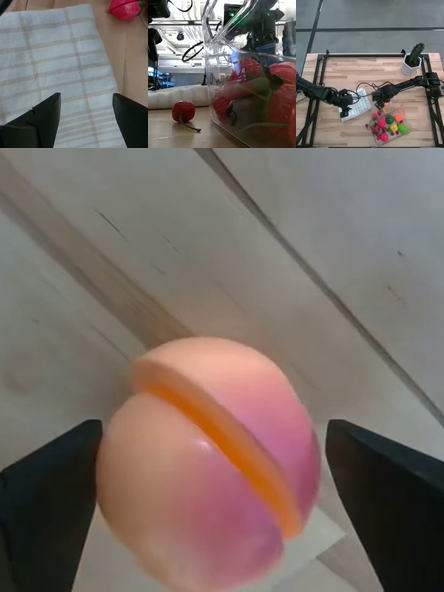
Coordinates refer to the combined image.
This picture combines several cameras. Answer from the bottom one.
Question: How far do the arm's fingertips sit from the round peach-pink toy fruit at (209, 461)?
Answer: Roughly 0.9 in.

